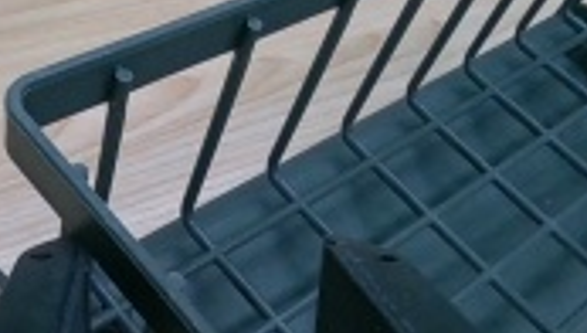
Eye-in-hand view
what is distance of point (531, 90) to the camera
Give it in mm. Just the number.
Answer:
309
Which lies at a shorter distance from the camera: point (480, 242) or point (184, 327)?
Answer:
point (184, 327)
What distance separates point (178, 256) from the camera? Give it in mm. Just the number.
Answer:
206
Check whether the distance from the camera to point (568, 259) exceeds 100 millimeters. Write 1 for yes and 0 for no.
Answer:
1
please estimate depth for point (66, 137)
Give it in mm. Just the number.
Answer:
228
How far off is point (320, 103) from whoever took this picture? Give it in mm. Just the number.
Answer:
281
